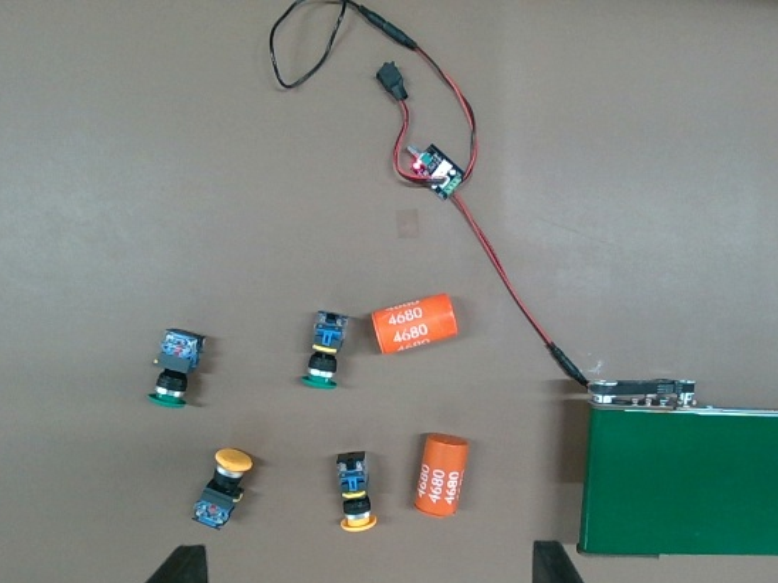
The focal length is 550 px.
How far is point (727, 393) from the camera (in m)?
0.616
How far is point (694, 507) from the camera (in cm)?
55.3
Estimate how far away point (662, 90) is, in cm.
57.7
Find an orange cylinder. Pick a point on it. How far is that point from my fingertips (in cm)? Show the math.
Where the fingertips would meet: at (374, 554), depth ≈ 16.4 cm
Orange cylinder: at (443, 461), depth ≈ 56.8 cm
Ahead = object depth − fingertip depth = 56.8 − 16.4 = 40.4 cm
Right of the fingertips ≈ 4.6 cm
Down from the fingertips ≈ 5.7 cm
Total distance = √(ahead² + right² + down²) = √(40.4² + 4.6² + 5.7²) = 41.1 cm
